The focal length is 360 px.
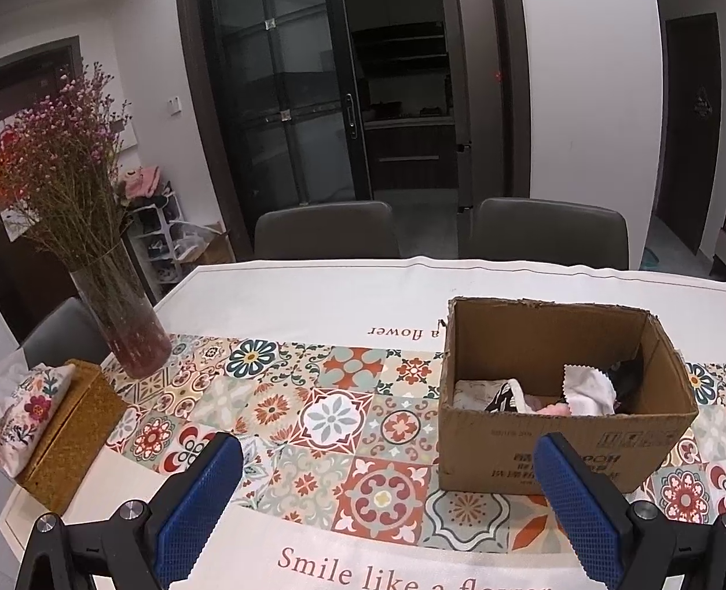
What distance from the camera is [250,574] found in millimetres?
278

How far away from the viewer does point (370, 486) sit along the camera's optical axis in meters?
0.36

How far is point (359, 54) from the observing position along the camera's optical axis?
10.197ft

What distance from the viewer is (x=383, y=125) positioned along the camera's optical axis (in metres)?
3.19

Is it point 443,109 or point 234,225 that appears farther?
point 443,109

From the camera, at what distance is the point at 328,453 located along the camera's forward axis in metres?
0.41

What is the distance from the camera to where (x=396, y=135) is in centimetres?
331.7

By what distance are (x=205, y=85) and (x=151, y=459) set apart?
5.992 feet

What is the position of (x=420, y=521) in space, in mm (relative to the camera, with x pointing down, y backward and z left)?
(233, -312, -57)

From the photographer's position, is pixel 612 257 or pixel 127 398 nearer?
pixel 127 398

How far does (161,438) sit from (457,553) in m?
0.45

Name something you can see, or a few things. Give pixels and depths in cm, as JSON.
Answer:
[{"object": "desk", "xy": [333, 294], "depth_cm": 71.9}]

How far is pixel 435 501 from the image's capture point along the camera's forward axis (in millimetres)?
329

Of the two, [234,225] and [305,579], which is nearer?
[305,579]

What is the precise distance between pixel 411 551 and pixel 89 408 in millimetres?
531

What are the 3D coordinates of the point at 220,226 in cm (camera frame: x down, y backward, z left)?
(-41.3, -193.4, 82.8)

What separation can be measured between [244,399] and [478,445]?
36.8 centimetres

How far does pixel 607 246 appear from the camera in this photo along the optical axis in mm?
669
